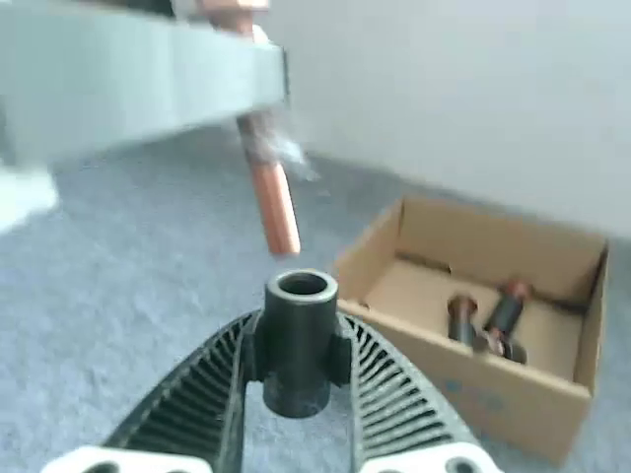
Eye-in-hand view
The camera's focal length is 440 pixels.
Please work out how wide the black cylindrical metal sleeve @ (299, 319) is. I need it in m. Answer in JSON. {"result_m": 0.016}
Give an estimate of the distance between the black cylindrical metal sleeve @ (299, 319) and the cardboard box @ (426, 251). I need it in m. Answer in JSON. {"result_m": 0.281}
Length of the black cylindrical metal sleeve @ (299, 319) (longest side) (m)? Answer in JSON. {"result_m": 0.038}
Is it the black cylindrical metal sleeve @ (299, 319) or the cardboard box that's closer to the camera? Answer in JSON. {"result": "black cylindrical metal sleeve"}
